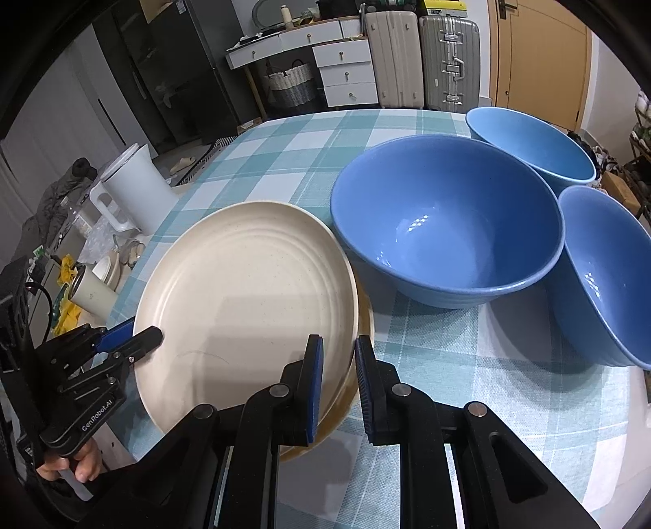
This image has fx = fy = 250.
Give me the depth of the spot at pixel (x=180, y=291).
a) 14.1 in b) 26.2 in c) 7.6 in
c) 7.6 in
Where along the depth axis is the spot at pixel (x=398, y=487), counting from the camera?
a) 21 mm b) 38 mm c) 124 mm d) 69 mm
c) 124 mm
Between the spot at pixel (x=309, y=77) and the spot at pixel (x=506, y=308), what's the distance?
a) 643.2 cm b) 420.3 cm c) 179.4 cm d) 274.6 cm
c) 179.4 cm
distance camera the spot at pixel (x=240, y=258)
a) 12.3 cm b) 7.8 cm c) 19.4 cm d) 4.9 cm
c) 19.4 cm
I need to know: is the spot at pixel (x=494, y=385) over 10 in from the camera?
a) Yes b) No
b) No
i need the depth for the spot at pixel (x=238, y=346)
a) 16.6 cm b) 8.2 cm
a) 16.6 cm
